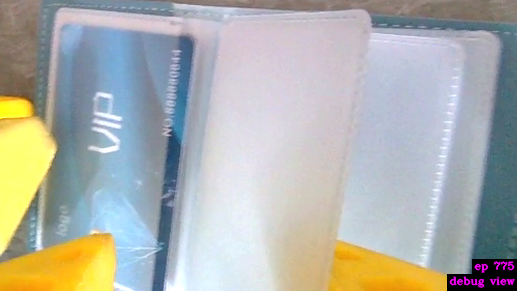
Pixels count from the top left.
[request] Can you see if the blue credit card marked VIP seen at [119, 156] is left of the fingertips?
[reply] yes
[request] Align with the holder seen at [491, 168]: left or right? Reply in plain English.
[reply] Horizontally, the holder seen at [491, 168] is offset from the gripper to the right.
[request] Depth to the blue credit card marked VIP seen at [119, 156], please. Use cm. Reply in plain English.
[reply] By my estimate, the blue credit card marked VIP seen at [119, 156] is 13.4 centimeters from the camera.
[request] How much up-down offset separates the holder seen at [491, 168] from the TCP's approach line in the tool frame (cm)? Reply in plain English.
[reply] Relative to where the jaws point in the wrist view, the holder seen at [491, 168] is 2.0 centimeters up.
